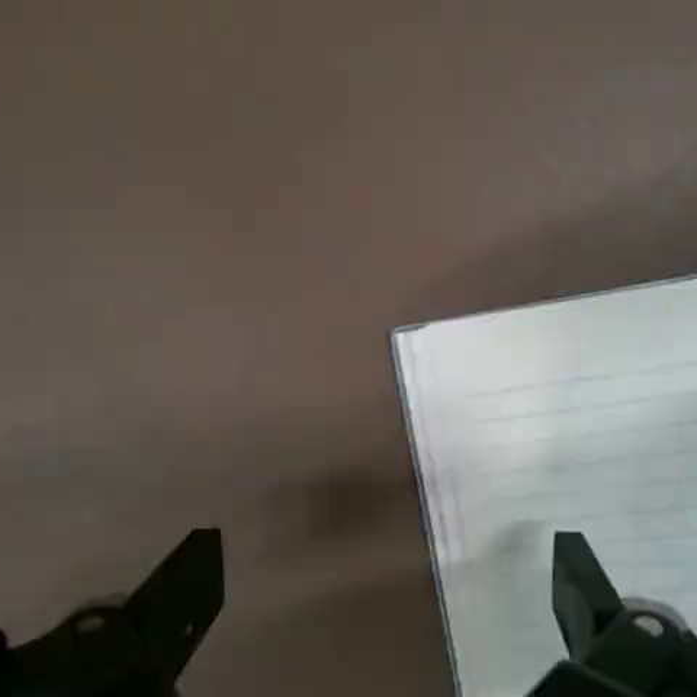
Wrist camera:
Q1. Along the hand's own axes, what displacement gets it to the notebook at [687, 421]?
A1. Right 87 millimetres, then up 30 millimetres, then forward 15 millimetres

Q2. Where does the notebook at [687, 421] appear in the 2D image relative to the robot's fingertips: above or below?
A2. Above

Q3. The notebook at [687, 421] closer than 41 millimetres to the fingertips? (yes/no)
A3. No

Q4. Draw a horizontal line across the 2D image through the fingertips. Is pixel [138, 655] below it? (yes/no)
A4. Yes

